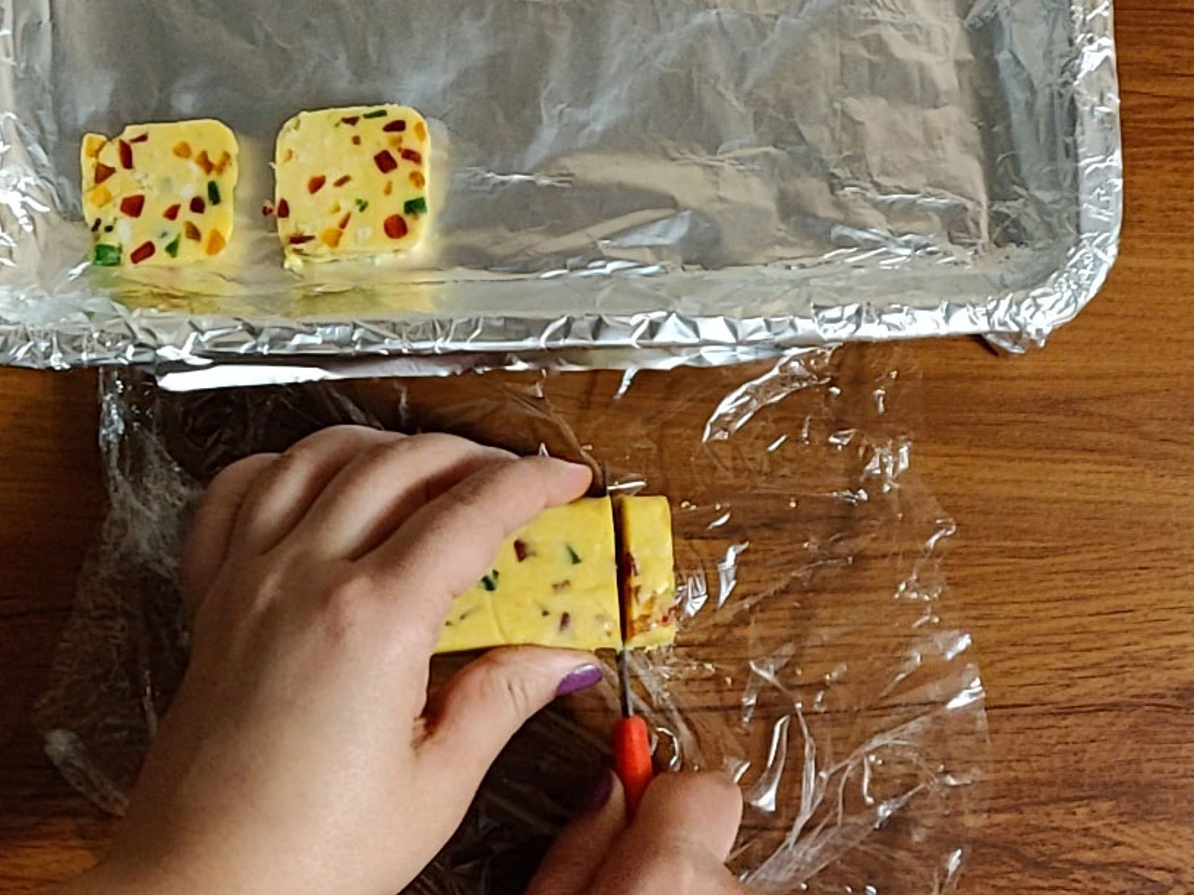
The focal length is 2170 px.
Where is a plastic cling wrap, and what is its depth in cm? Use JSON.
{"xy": [728, 695], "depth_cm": 56.2}
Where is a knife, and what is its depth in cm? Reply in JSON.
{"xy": [627, 721], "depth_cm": 54.0}
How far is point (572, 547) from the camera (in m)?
0.524
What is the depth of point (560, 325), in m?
0.534
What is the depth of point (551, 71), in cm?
56.9
